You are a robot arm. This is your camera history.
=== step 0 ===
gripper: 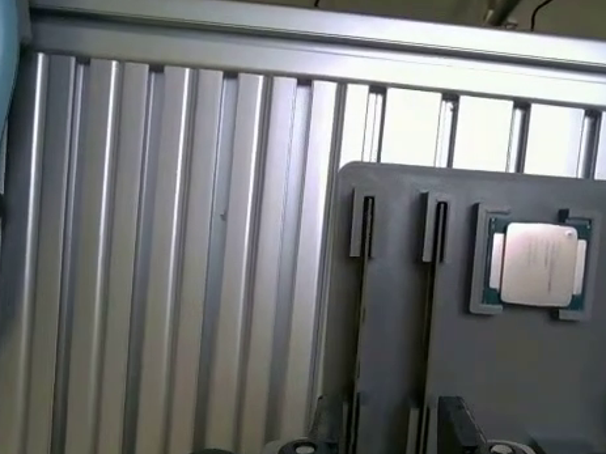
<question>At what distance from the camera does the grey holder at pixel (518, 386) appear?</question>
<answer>10.4 in</answer>
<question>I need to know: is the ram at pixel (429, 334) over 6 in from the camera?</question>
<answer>yes</answer>
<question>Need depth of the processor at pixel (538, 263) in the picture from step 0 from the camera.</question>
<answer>10.0 in</answer>
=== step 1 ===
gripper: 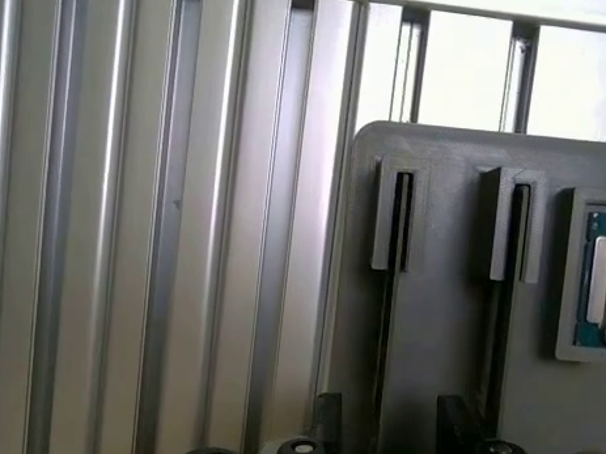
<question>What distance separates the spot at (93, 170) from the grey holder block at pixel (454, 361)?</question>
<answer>5.7 in</answer>
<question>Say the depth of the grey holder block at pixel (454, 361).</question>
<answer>6.9 in</answer>
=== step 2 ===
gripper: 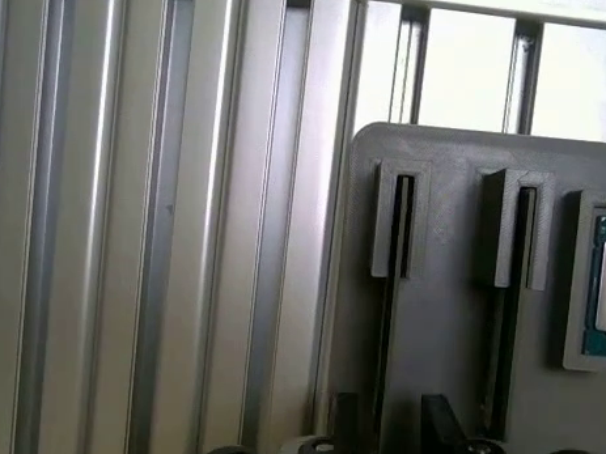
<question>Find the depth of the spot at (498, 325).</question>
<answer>6.3 in</answer>
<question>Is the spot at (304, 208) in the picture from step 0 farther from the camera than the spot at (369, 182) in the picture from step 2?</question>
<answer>yes</answer>
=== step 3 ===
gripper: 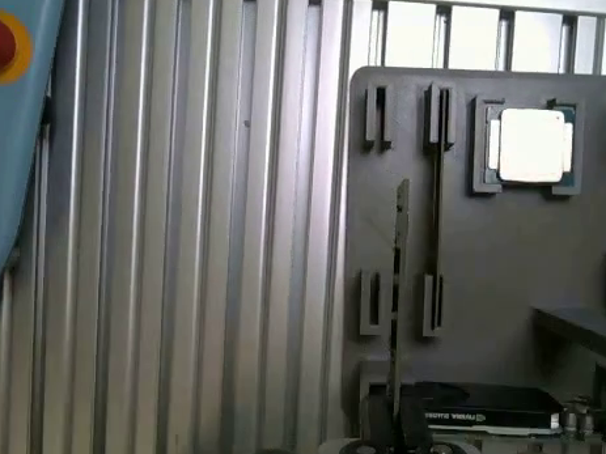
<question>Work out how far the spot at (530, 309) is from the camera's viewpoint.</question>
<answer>11.8 in</answer>
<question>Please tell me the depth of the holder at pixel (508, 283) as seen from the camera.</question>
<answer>11.9 in</answer>
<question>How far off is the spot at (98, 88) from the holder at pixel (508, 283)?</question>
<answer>10.9 in</answer>
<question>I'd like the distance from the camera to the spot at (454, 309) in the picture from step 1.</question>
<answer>6.9 in</answer>
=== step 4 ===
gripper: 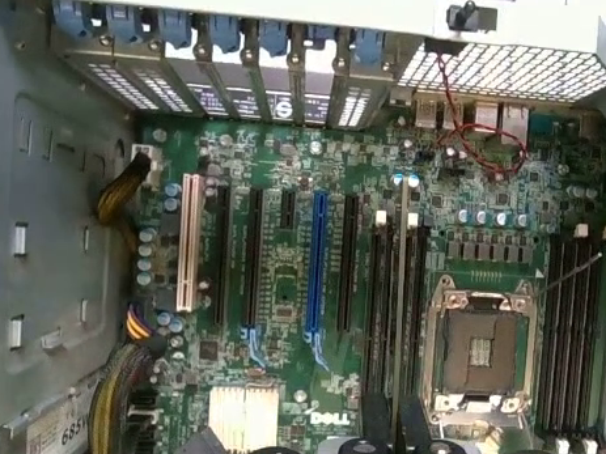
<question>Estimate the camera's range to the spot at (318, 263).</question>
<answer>13.4 in</answer>
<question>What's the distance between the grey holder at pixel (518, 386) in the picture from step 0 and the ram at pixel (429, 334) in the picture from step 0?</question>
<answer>2.3 in</answer>
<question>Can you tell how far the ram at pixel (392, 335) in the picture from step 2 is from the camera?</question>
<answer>6.4 in</answer>
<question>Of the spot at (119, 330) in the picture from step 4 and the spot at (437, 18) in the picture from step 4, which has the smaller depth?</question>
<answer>the spot at (437, 18) in the picture from step 4</answer>
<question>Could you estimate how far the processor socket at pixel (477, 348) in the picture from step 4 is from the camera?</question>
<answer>13.4 in</answer>
